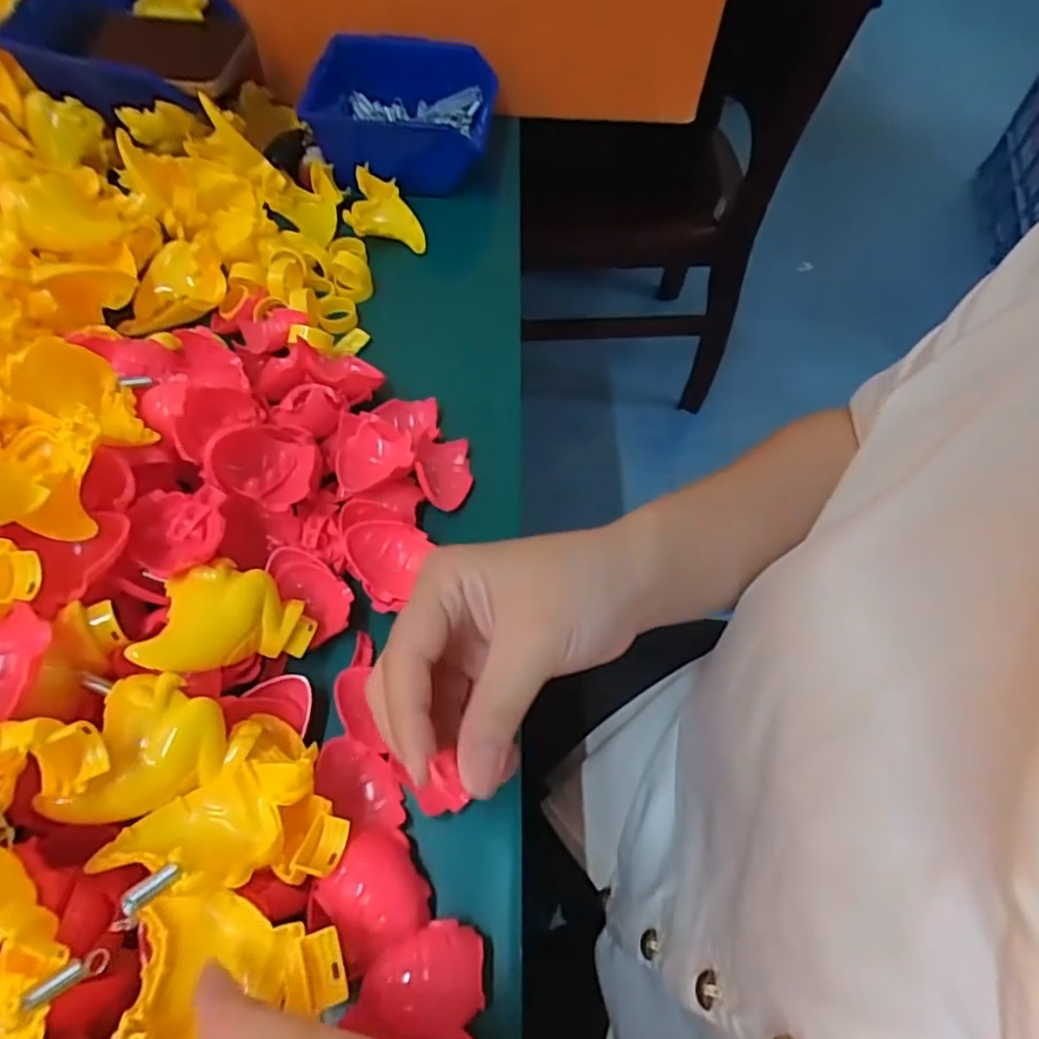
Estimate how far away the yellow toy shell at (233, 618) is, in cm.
29.6
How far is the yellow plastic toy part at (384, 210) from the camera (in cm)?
49.0
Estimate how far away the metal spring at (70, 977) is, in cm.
19.8
